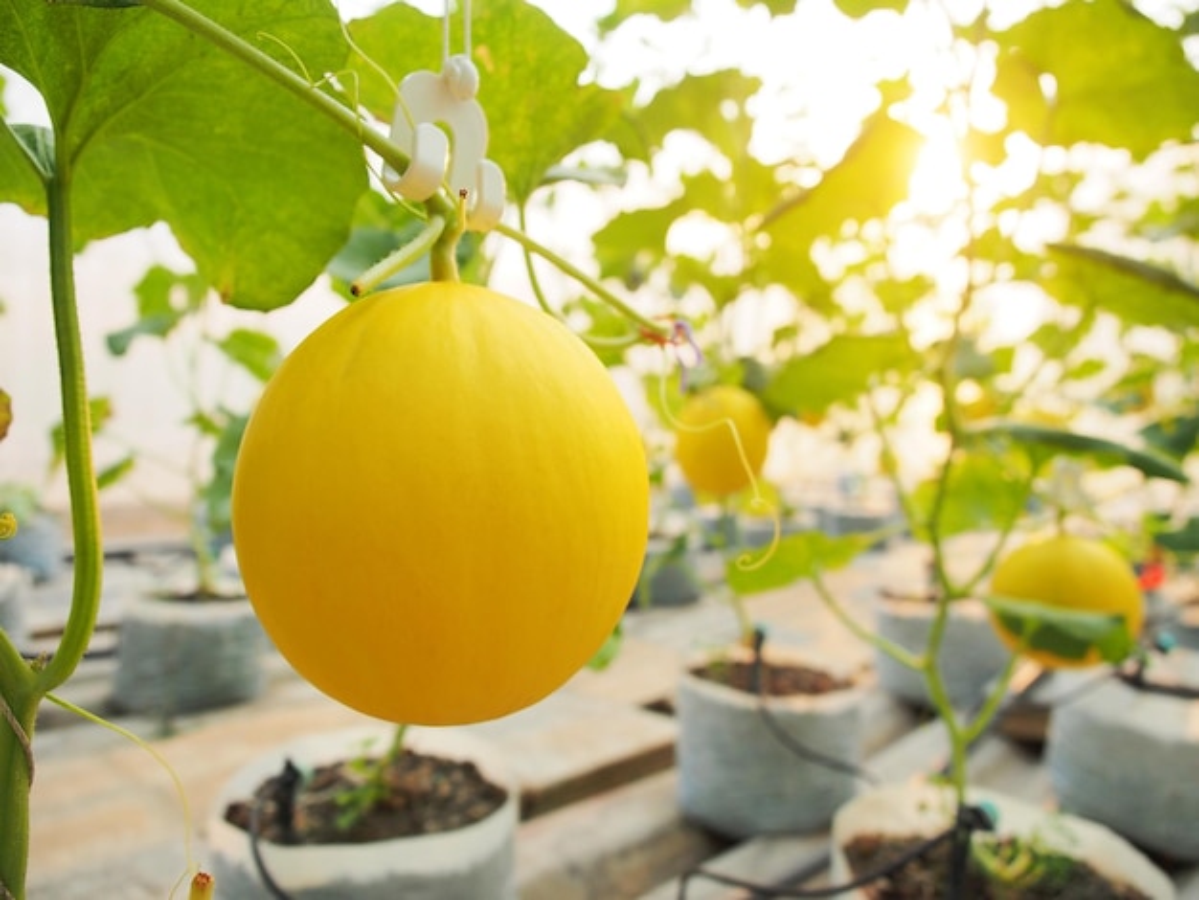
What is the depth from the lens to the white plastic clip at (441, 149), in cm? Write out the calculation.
Edge pixels: (444, 59), (487, 231)
Actual span parallel to the image plane ≈ 4.3 cm
Span in the image = √((487 - 444)² + (231 - 59)²) = 177 px
Focal length ≈ 870 px
Distance = focal length × actual span / span in the image = 870 × 4.3 / 177 = 21.1 cm
